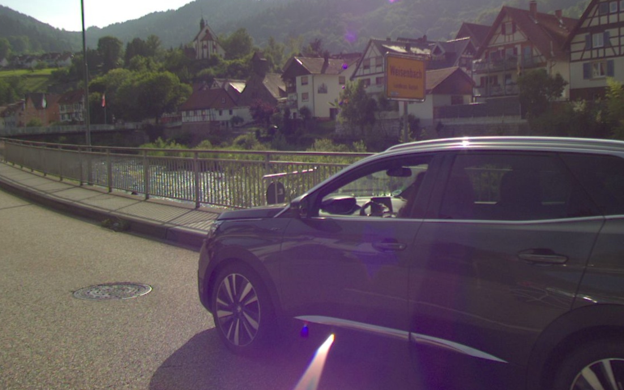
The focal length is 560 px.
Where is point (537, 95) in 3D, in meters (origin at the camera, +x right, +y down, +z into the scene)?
(19.82, -8.48, 48.37)

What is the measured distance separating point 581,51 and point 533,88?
6325 millimetres

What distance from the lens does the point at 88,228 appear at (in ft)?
39.1

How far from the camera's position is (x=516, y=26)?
2251 inches

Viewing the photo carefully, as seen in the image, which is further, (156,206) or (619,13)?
(619,13)

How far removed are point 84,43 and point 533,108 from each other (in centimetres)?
4192

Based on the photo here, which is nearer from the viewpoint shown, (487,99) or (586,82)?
(586,82)

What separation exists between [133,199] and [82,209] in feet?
5.57

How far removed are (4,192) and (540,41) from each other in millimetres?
53467

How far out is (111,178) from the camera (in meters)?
15.6

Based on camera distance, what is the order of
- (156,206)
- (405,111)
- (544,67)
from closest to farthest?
(156,206), (544,67), (405,111)

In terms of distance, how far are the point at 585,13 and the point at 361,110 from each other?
29.3 m

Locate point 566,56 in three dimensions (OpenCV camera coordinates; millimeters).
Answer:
(23510, -12379, 50459)

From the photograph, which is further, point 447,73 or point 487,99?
point 447,73

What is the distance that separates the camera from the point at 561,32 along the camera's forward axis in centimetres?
6073

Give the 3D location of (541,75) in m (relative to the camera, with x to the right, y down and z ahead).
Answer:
(20.06, -10.19, 47.93)

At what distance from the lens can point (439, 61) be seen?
250 ft

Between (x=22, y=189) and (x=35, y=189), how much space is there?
0.40 metres

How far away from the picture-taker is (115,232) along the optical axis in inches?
443

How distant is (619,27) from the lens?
152ft

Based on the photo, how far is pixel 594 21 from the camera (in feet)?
157

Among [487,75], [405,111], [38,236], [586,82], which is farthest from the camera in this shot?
[405,111]

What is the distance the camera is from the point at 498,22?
194ft
